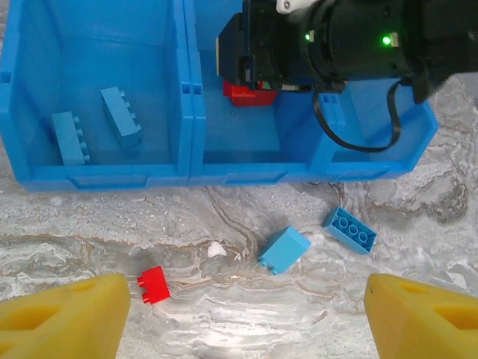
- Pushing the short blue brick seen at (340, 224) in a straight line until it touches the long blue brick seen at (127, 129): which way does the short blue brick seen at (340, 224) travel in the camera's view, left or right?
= left
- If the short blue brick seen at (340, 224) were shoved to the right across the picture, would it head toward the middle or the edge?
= the edge
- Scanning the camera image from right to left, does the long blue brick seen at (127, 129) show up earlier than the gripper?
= no
